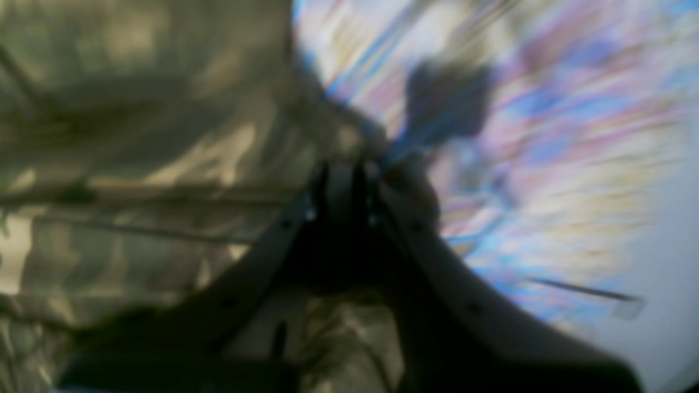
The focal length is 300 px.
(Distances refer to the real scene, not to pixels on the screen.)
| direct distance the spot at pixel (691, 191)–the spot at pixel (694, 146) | 4 cm |
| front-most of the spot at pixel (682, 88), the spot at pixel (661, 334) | the spot at pixel (682, 88) |
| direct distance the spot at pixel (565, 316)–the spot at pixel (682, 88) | 17 cm |
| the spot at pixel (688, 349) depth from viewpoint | 28 cm |
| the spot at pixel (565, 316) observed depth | 24 cm |
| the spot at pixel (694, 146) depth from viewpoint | 19 cm |
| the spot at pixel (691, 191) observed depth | 21 cm |
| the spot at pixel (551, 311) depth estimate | 23 cm |
